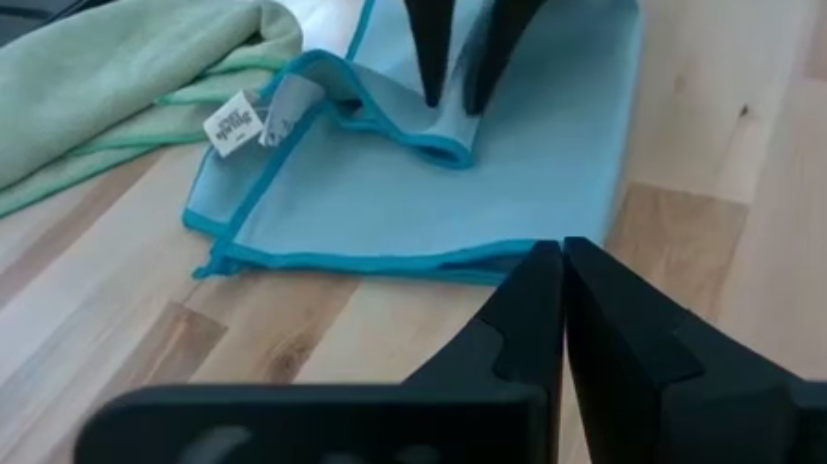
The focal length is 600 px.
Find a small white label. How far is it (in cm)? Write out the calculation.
Position in the image: (234, 124)
Edges: (209, 139), (254, 109)
Size in the image = √((254 − 209)² + (139 − 109)²) = 54 px
True size ≈ 2.6 cm
Depth = focal length × true size ÷ size in the image = 600 × 2.6 ÷ 54 = 28.9 cm
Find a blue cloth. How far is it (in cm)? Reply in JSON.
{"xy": [404, 189], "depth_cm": 26.9}
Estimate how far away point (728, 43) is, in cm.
29.0
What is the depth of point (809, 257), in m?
0.203
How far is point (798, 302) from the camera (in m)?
0.194
